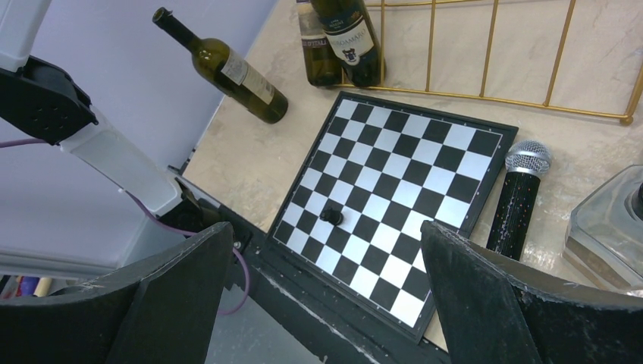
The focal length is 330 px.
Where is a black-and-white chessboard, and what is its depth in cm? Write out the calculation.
Position in the image: (403, 164)
Edge pixels: (341, 292), (427, 109)
Size in pixels = √((427 − 341)² + (292 − 109)²) = 202 px
Actual size ≈ 31.2 cm
Depth = focal length × actual size ÷ size in pixels = 330 × 31.2 ÷ 202 = 51.0 cm
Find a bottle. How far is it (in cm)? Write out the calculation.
Position in the image: (221, 66)
Edge pixels: (206, 79), (231, 49)
Size in pixels = √((231 − 206)² + (79 − 49)²) = 39 px
Actual size ≈ 6.8 cm
Depth = focal length × actual size ÷ size in pixels = 330 × 6.8 ÷ 39 = 57.5 cm
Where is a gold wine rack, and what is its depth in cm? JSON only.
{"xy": [623, 117], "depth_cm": 38.7}
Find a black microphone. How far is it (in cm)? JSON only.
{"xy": [528, 161], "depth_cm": 39.5}
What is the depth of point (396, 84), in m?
0.590
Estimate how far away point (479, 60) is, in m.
0.522
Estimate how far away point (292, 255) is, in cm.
56.1
